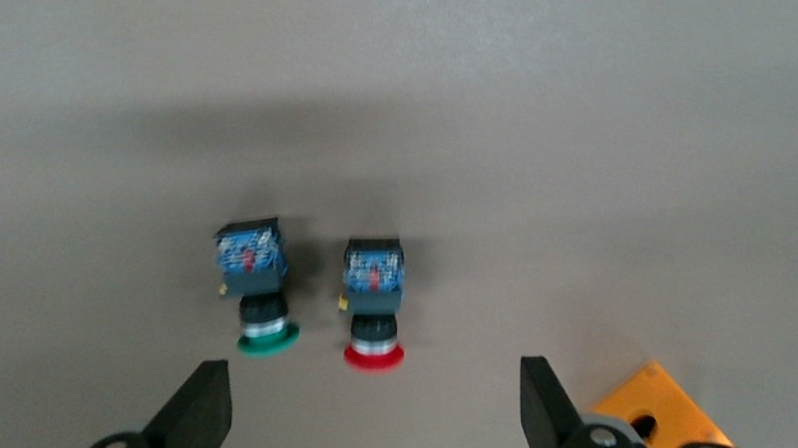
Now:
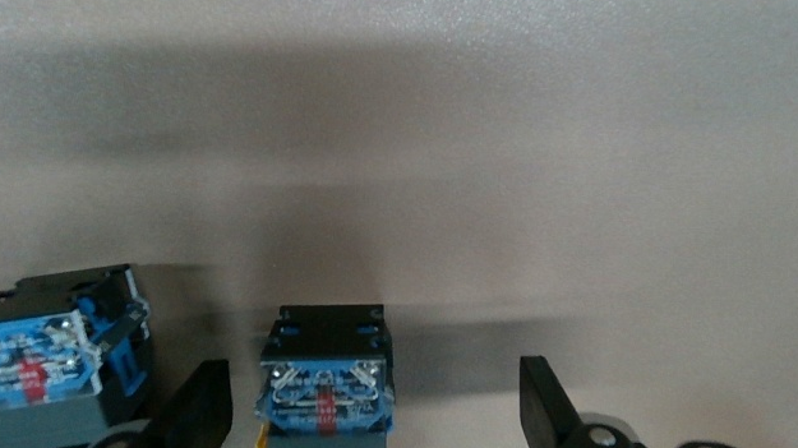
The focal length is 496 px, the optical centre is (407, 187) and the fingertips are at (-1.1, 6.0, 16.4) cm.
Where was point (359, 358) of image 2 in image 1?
[389, 253]
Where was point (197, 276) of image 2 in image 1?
[309, 223]
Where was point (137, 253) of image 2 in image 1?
[281, 210]
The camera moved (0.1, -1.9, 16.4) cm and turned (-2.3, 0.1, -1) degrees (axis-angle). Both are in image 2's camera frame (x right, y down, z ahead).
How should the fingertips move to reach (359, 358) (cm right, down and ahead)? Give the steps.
Same point in image 1: (389, 253)
Lens distortion: small
With the camera's turn undone = (389, 253) rotated by (2.3, -0.1, 1) degrees = (387, 233)
Parallax in y = 233 - 358 = -125 px
Pixels from centre = 233 - 187 = 46 px
Depth = (focal length · move down - pixels from centre · move ahead) / parallax = (496 · (-1.9) - 46 · 16.4) / (-125) = (-942.4 - 754.4) / (-125) = -1696.8 / (-125) = 13.6 cm
Right of the camera = (x - centre x) · depth / focal length = (359 - 407) · 13.6 / 496 = -1.3 cm
Down from the camera = (y - centre y) · depth / focal length = (358 - 187) · 13.6 / 496 = 4.7 cm
Offset = (right, down, depth) - fingertips = (-1.3, 4.7, 13.6) - (-1.1, 6.0, 16.4) = (-0.2, -1.3, -2.8) cm
Between the fingers? maybe
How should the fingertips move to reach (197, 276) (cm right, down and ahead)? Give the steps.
Same point in image 1: (309, 223)
Lens distortion: small
With the camera's turn undone = (309, 223) rotated by (2.3, -0.1, 1) degrees = (308, 201)
Parallax in x = 308 - 197 = 111 px
Pixels from centre = 308 - 407 = -99 px
Depth = (focal length · move right - pixels from centre · move ahead) / parallax = (496 · 0.1 - (-99) · 16.4) / 111 = (49.6 - (-1623.6)) / 111 = 1673.2 / 111 = 15.1 cm
Right of the camera = (x - centre x) · depth / focal length = (197 - 407) · 15.1 / 496 = -6.4 cm
Down from the camera = (y - centre y) · depth / focal length = (276 - 187) · 15.1 / 496 = 2.7 cm
Offset = (right, down, depth) - fingertips = (-6.4, 2.7, 15.1) - (-1.1, 6.0, 16.4) = (-5.3, -3.3, -1.3) cm
Between the fingers? no
